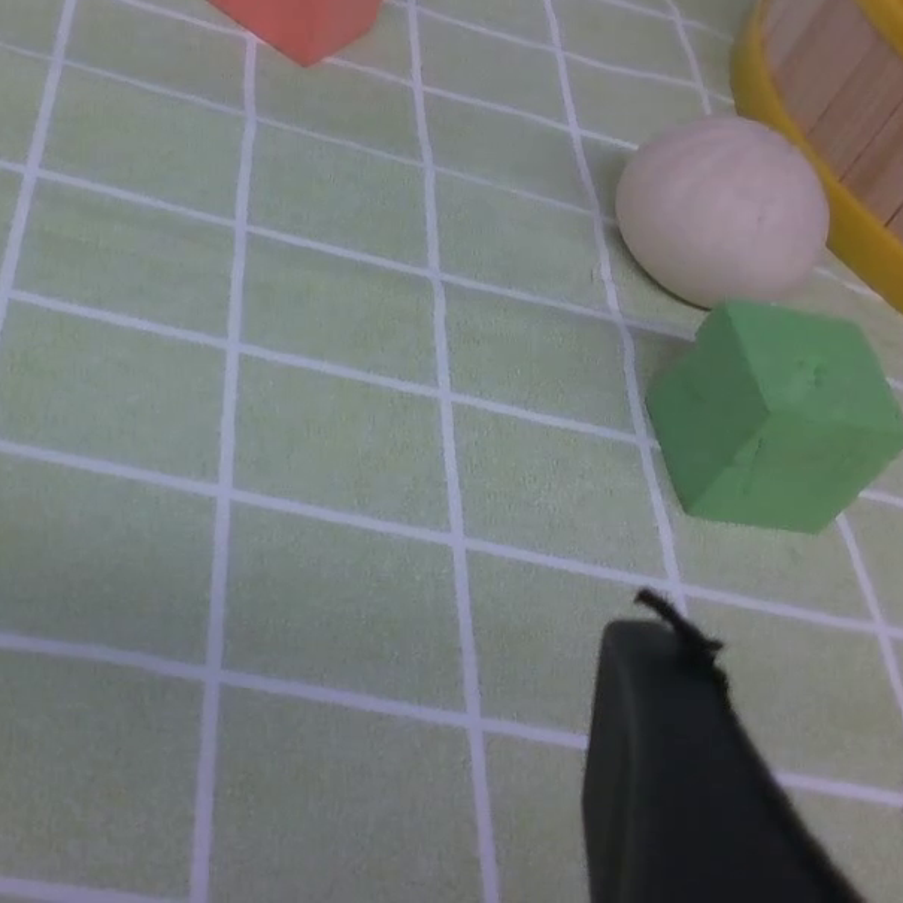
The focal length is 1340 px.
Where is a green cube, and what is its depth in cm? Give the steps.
Position in the image: (781, 427)
Endpoints: (683, 504), (859, 329)
Size in the image = sqrt((859 - 683)^2 + (504 - 329)^2) = 248 px
True size: about 5.4 cm
Distance from the camera = focal length * true size / size in the image = 1340 * 5.4 / 248 = 29.2 cm
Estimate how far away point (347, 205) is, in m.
0.326
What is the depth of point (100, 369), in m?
0.266
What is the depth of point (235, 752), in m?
0.223
